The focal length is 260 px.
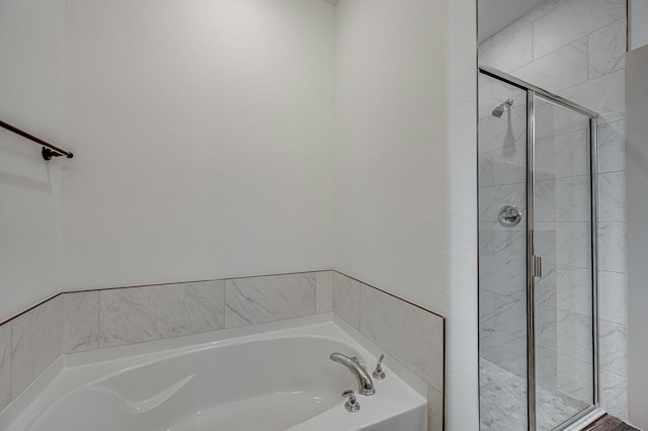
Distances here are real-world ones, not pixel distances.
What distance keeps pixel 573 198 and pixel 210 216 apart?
6.32ft

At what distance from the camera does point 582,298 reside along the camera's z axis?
139 cm

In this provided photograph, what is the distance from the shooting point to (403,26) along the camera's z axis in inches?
41.6

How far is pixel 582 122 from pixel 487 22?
33.5 inches

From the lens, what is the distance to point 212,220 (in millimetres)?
1344

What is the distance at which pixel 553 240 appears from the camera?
1342 mm

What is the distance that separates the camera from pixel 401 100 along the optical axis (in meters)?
1.06

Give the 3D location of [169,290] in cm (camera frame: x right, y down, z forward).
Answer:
(-75, 37, 126)

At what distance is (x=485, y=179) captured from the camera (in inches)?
40.8

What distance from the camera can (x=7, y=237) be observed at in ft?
2.71

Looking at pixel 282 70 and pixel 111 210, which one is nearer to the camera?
pixel 111 210

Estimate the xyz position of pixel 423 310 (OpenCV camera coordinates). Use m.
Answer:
(0.36, 0.35, 0.94)

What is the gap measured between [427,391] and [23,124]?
171cm

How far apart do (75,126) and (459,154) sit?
5.13 feet

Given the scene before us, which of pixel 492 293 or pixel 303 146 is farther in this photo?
pixel 303 146

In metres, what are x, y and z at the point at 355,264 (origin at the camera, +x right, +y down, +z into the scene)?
(0.17, 0.27, 1.40)

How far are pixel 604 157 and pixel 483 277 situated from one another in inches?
42.3

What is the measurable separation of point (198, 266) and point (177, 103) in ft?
2.70

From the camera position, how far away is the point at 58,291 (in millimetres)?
1084

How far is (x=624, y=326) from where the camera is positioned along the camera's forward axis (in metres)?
1.32
